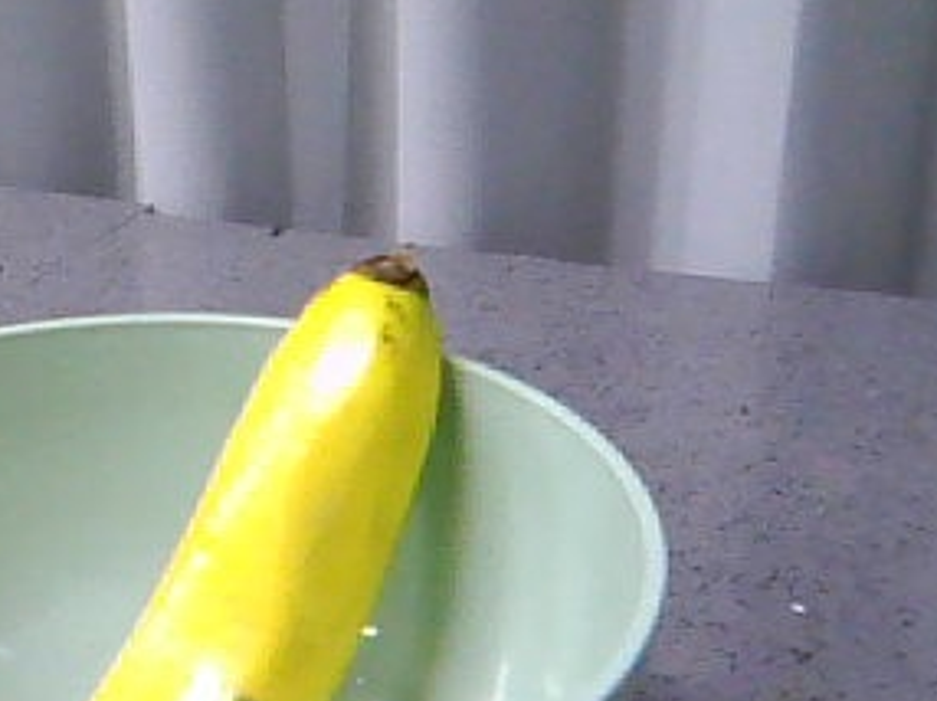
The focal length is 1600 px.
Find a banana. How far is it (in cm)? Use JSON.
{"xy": [267, 594], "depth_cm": 31.5}
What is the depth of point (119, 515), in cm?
37.6
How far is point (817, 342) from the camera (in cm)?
59.5
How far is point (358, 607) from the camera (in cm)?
32.5
